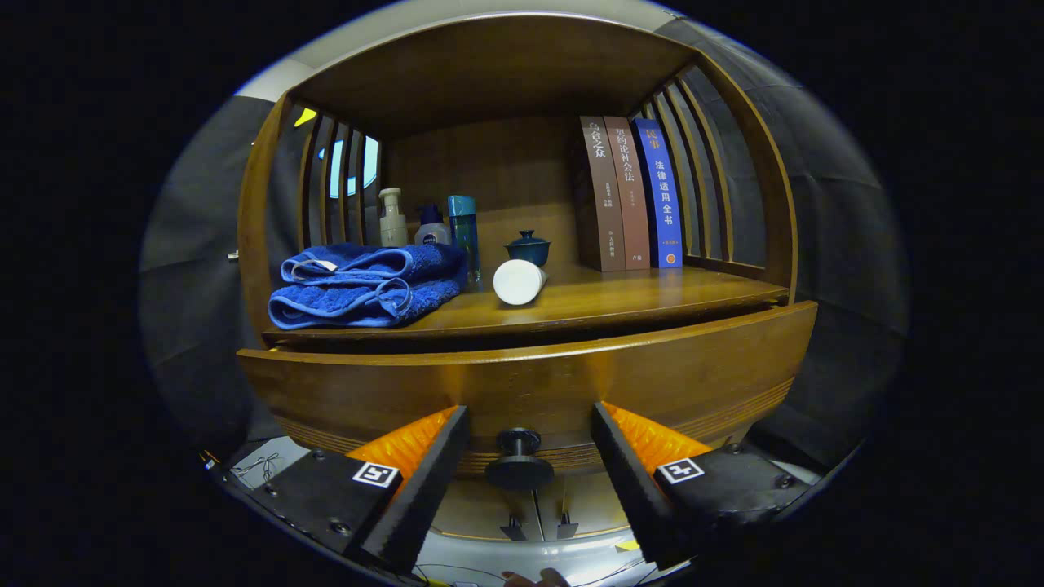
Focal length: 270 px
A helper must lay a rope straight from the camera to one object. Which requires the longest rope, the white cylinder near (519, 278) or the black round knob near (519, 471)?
The white cylinder

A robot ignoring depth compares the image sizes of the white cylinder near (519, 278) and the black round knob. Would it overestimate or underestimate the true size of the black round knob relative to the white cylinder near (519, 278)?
Overestimate

